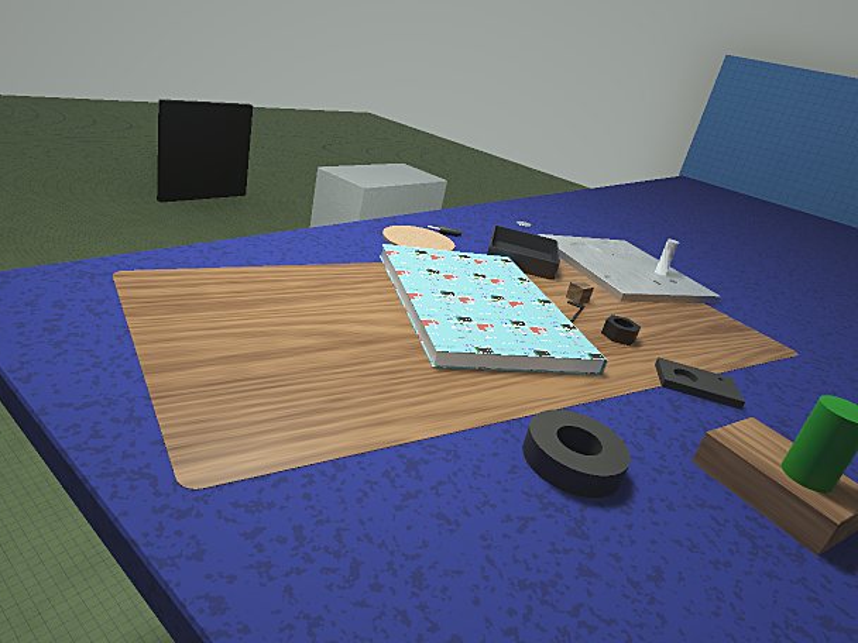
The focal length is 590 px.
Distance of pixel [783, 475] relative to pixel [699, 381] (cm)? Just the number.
15.5
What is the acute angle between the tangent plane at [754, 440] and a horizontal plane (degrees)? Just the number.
0
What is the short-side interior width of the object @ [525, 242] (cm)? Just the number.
8.6
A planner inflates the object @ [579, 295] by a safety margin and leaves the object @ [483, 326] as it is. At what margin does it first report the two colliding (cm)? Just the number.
4.9
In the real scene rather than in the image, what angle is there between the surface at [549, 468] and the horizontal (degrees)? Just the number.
90
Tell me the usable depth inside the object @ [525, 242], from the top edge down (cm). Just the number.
2.2
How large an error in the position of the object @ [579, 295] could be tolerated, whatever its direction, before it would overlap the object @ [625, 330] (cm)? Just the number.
5.7
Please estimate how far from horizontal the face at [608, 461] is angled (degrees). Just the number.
0
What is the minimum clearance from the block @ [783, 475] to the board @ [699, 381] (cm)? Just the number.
6.3
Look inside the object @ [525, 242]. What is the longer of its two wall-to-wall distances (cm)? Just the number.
10.0
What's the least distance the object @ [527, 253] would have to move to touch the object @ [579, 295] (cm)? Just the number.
4.3
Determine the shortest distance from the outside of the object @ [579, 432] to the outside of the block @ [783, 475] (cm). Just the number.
6.9
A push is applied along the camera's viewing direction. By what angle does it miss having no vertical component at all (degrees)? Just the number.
26
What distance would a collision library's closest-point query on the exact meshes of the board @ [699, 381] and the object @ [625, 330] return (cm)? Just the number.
3.5
